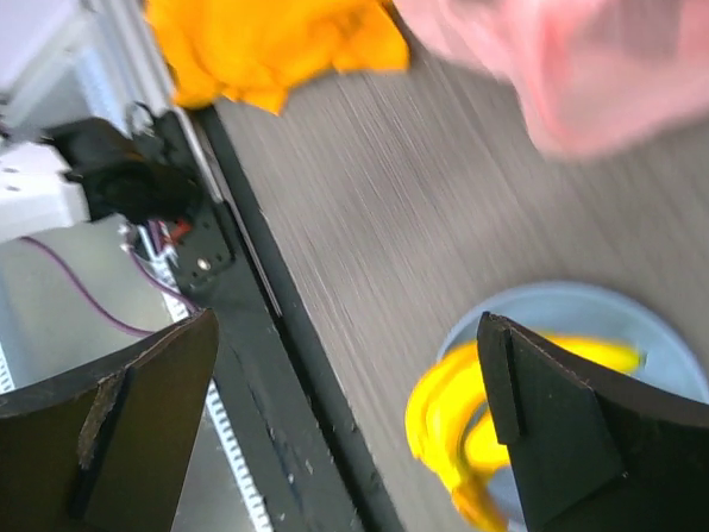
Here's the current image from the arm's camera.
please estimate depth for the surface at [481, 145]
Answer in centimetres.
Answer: 39.7 cm.
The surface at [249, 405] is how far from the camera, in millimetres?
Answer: 503 mm.
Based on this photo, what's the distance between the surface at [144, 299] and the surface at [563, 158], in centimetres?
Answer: 48.5 cm.
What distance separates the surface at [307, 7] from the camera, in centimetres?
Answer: 42.2 cm.
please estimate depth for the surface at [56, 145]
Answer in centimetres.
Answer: 40.3 cm.
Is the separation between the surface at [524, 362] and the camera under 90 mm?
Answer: No.
